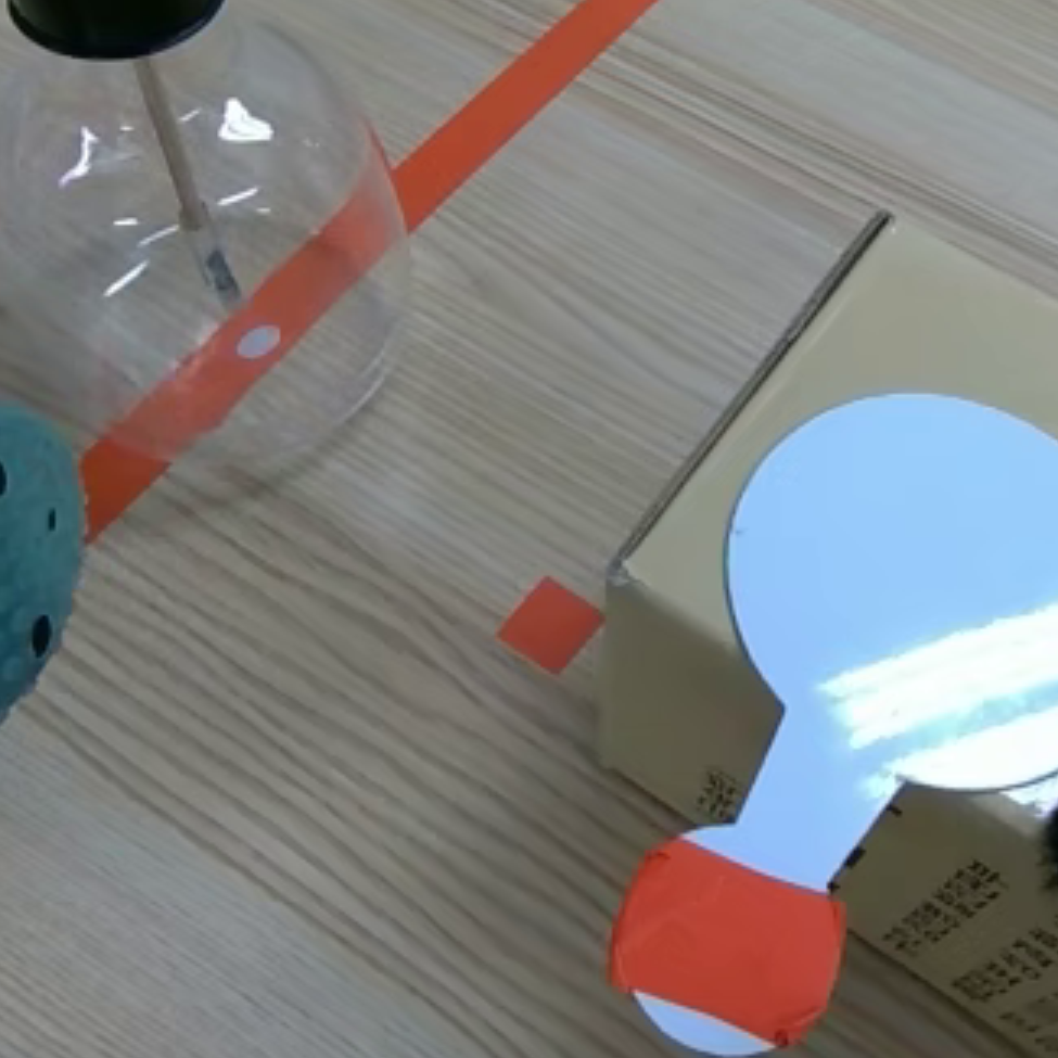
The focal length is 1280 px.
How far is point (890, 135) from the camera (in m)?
0.411
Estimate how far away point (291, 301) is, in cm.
28.4
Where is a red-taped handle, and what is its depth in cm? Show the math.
Position in the image: (730, 939)
Edge pixels: (623, 904), (834, 982)
Apparent size = √((834 − 623)² + (982 − 904)²) = 225 px
Physical size ≈ 3.1 cm
Depth = focal length × physical size / apparent size = 1280 × 3.1 / 225 = 17.6 cm
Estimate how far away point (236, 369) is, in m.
0.289
